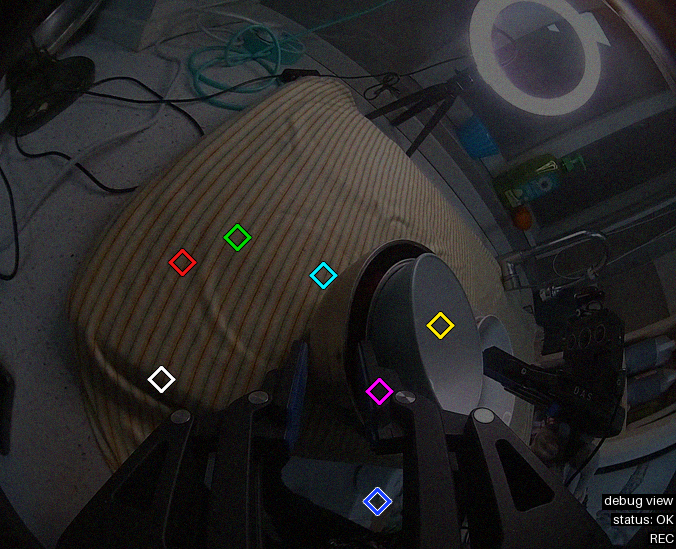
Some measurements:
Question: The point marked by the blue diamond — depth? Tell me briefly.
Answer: About 92.4 centimetres from the camera.

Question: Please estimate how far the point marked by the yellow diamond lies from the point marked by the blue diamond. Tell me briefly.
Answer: roughly 131.4 centimetres

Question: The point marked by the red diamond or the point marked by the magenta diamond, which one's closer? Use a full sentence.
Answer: That would be the point marked by the magenta diamond.

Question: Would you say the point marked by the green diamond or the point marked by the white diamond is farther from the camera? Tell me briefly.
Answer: The point marked by the green diamond is further.

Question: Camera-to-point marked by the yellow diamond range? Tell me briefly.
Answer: It's about 16.7 centimetres away.

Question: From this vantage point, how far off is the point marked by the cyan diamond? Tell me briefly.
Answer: Somewhere near 21.3 centimetres.

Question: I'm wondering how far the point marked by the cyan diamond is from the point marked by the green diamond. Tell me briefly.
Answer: ~7.6 centimetres

